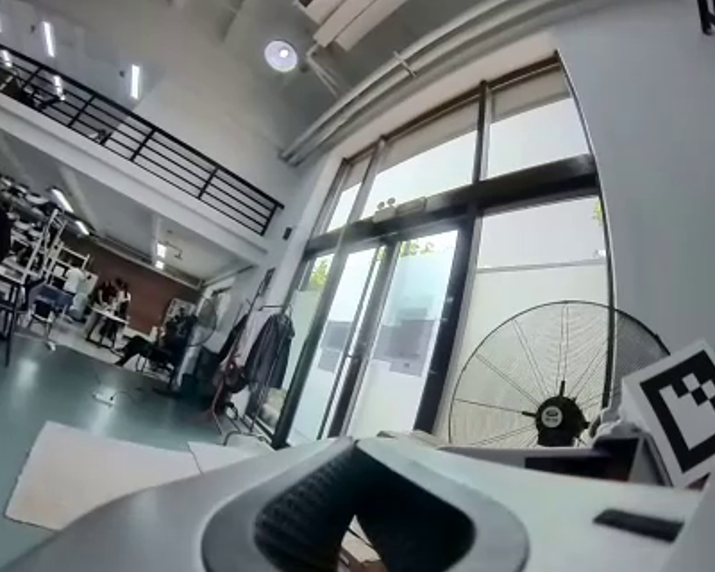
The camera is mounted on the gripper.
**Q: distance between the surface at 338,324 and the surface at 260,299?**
about 1.6 m

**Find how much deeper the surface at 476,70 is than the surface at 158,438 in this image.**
about 1.0 m

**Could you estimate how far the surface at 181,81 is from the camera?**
about 3.8 m

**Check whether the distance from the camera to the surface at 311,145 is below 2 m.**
no

